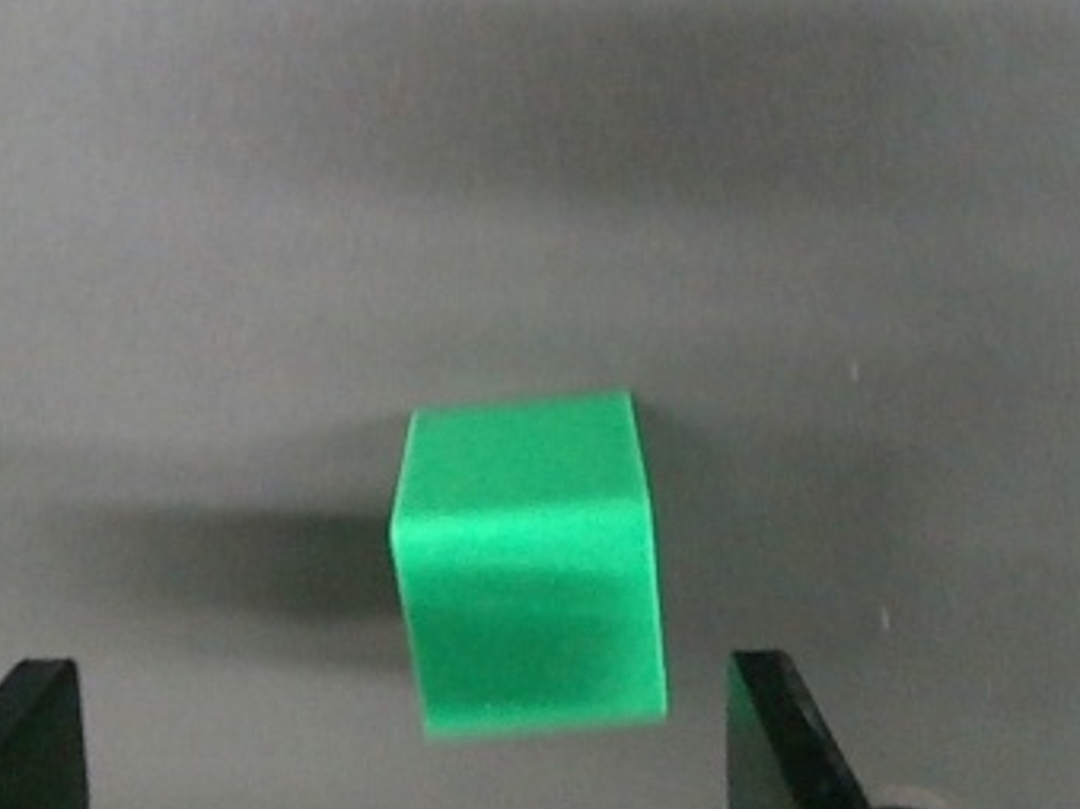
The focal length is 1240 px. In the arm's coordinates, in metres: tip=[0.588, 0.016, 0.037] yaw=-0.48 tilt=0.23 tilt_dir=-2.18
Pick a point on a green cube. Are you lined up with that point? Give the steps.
Green cube: at (536, 562)
Where the gripper would land: (415, 707)
Error right in the picture ~ 0.017 m
Error up in the picture ~ 0.024 m
Picture right, in the arm's axes = (cos(yaw), sin(yaw)) = (cos(-0.48), sin(-0.48)) = (0.887, -0.462)
Picture up, in the arm's axes = (-sin(yaw), cos(yaw)) = (0.462, 0.887)
Move = error right * picture right + error up * picture up = 0.017 * (0.887, -0.462) + 0.024 * (0.462, 0.887) = (0.026, 0.013) m
New position = tip + move = (0.588, 0.016) + (0.026, 0.013) = (0.614, 0.029) m
Distance to move = sqrt(0.026**2 + 0.013**2) = 0.029 m
Lined up (within 0.02 m)? 0.029 >= 0.02, so no
